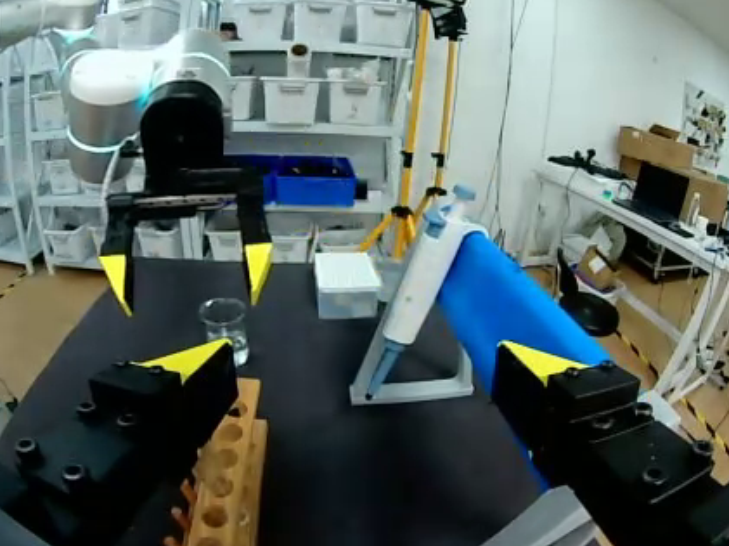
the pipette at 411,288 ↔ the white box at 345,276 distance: 335 mm
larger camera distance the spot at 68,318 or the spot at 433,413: the spot at 68,318
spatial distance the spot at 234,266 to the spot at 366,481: 543 mm
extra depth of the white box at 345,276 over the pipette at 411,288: 328 mm
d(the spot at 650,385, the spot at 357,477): 1845 mm
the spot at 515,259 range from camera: 2730 mm
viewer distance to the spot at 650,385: 1398 mm
